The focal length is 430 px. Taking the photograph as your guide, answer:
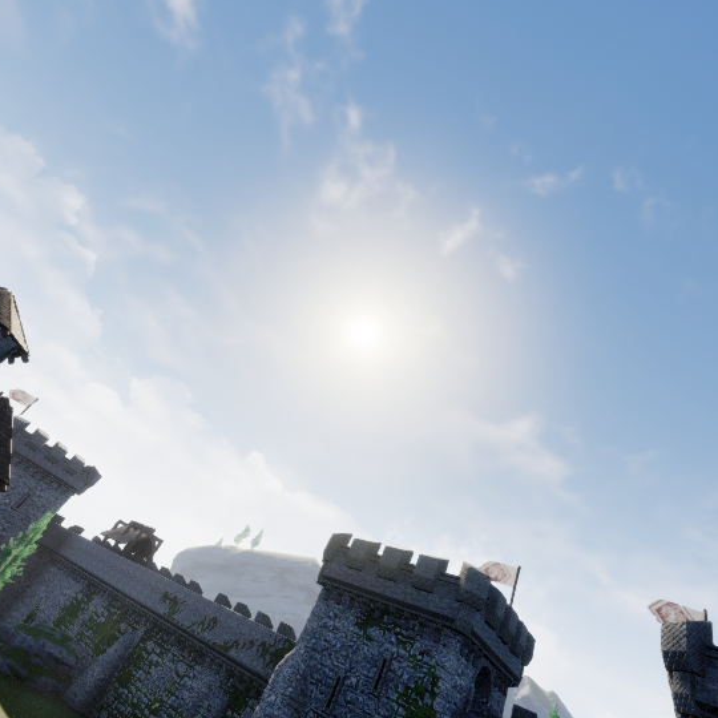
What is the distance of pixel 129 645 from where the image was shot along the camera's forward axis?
36179 mm

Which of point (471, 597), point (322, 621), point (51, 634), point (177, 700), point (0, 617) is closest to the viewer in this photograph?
point (471, 597)

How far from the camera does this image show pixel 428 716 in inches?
762

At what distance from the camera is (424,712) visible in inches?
769

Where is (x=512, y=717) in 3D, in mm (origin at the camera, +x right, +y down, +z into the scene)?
(8946, 20759, 22963)

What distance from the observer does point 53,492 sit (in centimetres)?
5182

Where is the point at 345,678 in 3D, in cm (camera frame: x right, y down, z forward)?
(-66, 1763, 2250)

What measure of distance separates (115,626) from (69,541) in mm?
19146

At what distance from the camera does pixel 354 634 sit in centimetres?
2407

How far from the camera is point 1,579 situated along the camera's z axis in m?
40.8

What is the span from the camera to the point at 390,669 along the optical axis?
21.7 metres

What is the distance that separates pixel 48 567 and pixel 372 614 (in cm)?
4790

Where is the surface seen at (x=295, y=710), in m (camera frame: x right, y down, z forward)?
(-3.35, 19.41, 22.61)

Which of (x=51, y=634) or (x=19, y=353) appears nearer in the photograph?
(x=19, y=353)

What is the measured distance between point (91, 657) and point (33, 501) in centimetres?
2101

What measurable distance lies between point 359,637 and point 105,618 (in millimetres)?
30153

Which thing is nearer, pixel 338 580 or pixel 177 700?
pixel 338 580

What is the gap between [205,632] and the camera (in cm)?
3280

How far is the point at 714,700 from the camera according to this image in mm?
14697

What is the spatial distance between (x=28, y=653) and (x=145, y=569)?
9715 millimetres

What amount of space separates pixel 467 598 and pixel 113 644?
1286 inches

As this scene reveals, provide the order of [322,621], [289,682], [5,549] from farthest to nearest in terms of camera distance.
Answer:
[5,549]
[322,621]
[289,682]
